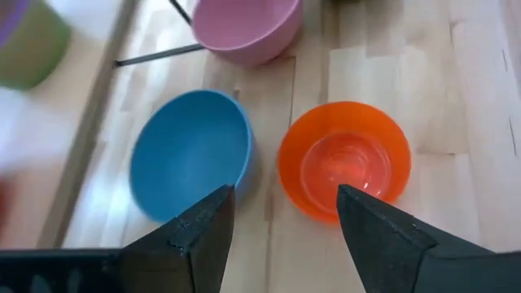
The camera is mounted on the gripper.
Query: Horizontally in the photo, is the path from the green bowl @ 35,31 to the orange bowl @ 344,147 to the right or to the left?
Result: Right.
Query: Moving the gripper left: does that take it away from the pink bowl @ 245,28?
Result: No.
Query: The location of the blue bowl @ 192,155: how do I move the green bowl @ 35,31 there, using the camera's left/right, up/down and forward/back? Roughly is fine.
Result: 13 centimeters right, 12 centimeters down, 9 centimeters forward.
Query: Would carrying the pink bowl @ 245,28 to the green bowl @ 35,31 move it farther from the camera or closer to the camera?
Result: Closer.
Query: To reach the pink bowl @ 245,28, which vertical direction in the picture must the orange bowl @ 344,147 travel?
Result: Up.
